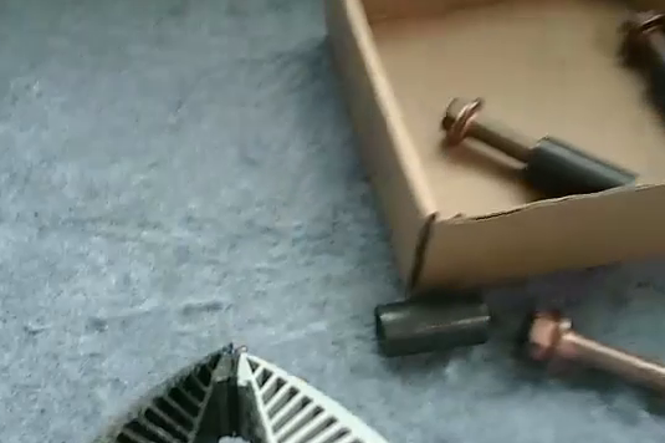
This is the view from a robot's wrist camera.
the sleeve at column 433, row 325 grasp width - 17 millimeters
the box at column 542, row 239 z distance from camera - 180 millimeters
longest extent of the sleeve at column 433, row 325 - 37 millimeters
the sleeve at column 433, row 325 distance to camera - 184 millimeters
